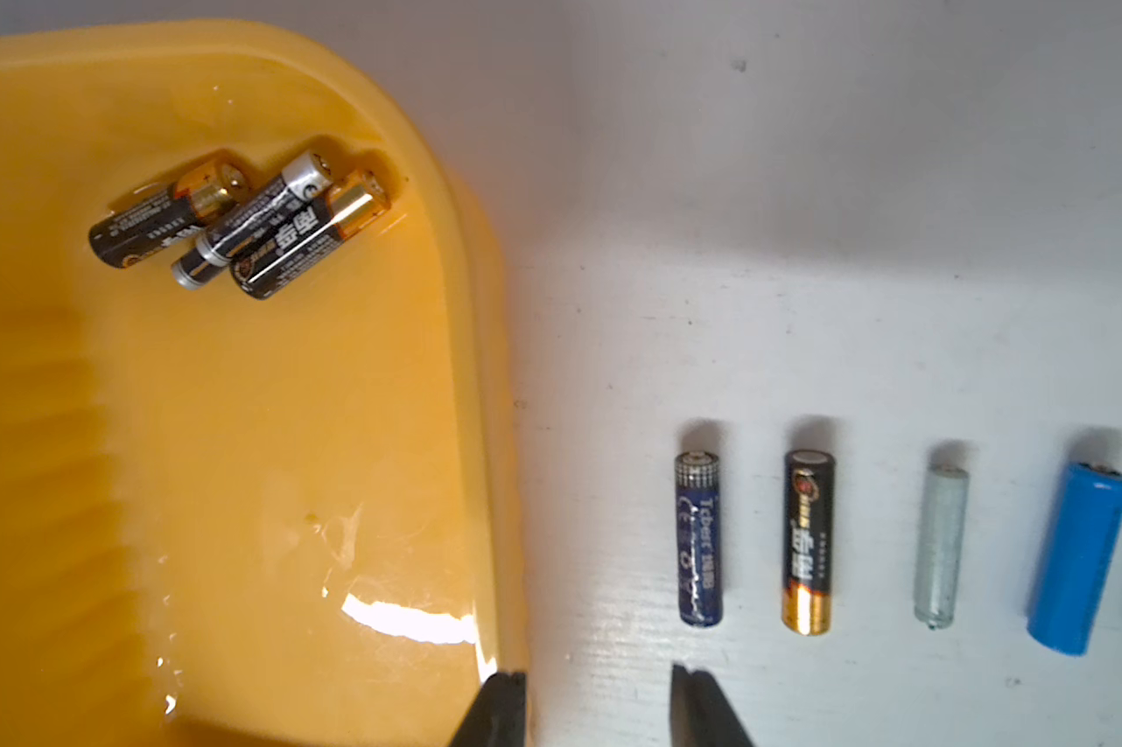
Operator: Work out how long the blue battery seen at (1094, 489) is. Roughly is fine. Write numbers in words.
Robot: five centimetres
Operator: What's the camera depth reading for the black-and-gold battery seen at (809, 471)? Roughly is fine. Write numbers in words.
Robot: sixteen centimetres
